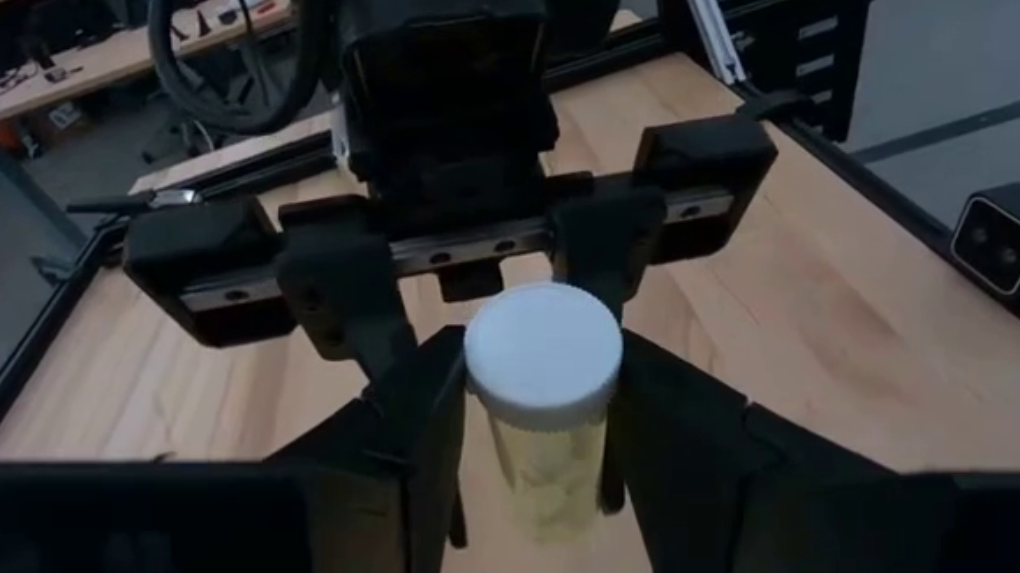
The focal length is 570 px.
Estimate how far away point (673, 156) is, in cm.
16.6
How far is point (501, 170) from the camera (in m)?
0.167
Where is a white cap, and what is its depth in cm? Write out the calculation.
Position in the image: (543, 332)
Edges: (465, 357), (620, 357)
Size in the image = 620 - 465 = 155 px
Actual size ≈ 2.5 cm
Distance = focal length · actual size / size in the image = 570 · 2.5 / 155 = 9.2 cm
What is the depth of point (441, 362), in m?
0.089
